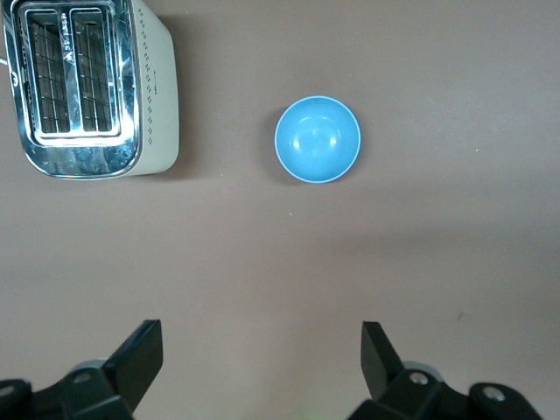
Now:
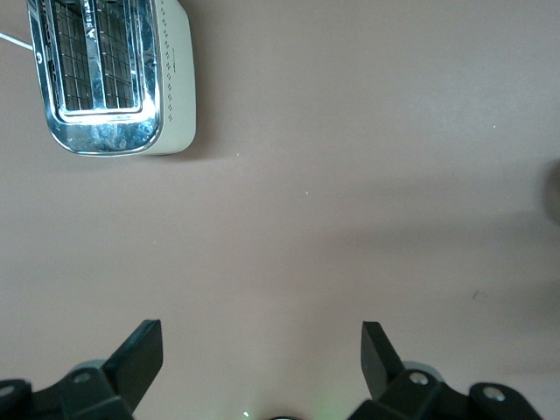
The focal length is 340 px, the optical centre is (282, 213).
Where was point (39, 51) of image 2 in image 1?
[15, 71]
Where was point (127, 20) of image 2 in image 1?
[106, 44]
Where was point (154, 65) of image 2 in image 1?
[133, 88]
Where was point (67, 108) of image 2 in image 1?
[43, 131]
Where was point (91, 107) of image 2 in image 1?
[68, 129]
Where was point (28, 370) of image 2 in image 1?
hidden
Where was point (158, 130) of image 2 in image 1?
[138, 153]
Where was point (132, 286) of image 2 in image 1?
[111, 308]
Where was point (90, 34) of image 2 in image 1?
[68, 57]
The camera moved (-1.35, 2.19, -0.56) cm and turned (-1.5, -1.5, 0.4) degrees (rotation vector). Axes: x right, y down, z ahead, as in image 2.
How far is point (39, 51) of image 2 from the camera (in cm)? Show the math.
In image 1: (15, 71)
Lens distortion: small
With the camera's turn undone = (15, 71) rotated by (1.5, 1.5, -0.4) degrees = (25, 65)
Parallax in x = 25 - 39 = -14 px
Pixels from centre = 25 - 282 = -257 px
Depth = (focal length * move right - pixels from centre * move ahead) / parallax = (340 * (-1.35) - (-257) * (-0.56)) / (-14) = (-459 - 143.92) / (-14) = -602.92 / (-14) = 43.1 cm
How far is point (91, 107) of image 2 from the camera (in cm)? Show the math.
In image 1: (68, 129)
Lens distortion: small
With the camera's turn undone = (68, 129) rotated by (1.5, 1.5, -0.4) degrees = (78, 122)
Parallax in y = 122 - 107 = 15 px
Pixels from centre = 122 - 213 = -91 px
Depth = (focal length * move down - pixels from centre * move ahead) / parallax = (340 * 2.19 - (-91) * (-0.56)) / 15 = (744.6 - 50.96) / 15 = 693.64 / 15 = 46.2 cm
